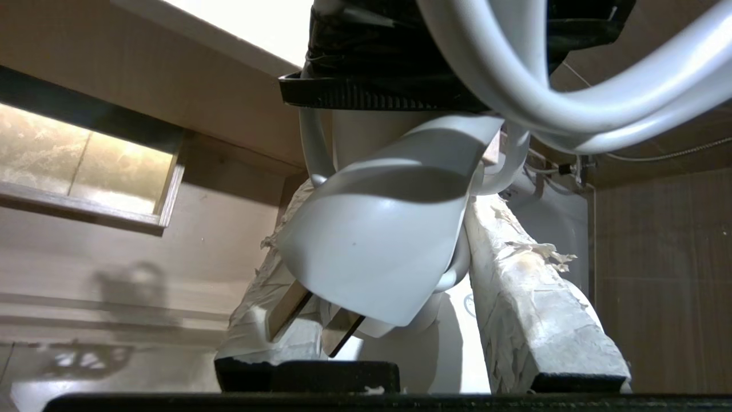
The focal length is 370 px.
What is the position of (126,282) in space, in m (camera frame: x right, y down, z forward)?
(-0.484, 0.154, 0.739)

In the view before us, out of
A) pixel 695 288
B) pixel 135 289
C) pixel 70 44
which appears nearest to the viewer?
pixel 70 44

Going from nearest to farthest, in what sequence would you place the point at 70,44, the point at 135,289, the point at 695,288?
1. the point at 70,44
2. the point at 135,289
3. the point at 695,288

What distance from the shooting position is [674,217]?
105.8 cm

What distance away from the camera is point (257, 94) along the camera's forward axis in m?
0.49

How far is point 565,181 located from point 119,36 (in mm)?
1187

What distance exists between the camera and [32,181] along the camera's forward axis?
0.85 metres

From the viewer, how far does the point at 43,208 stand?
0.67 meters

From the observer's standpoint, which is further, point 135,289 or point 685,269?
point 685,269

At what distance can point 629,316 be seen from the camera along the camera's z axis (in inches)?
42.75

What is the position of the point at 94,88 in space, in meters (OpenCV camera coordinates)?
(-0.415, -0.179, 0.556)

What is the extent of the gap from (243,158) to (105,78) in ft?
1.24

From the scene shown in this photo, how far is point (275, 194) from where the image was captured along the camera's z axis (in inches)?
37.10

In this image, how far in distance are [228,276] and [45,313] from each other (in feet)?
1.14

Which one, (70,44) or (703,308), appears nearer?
(70,44)

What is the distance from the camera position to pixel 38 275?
661 millimetres

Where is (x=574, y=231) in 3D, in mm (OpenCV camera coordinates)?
(672, 80, 1182)

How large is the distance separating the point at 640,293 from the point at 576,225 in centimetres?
26.3

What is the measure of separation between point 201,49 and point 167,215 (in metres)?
0.40

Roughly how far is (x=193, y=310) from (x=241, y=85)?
54.9 cm

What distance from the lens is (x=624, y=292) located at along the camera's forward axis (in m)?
1.11

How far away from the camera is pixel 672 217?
3.481 ft

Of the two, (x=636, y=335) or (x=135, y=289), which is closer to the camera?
(x=135, y=289)
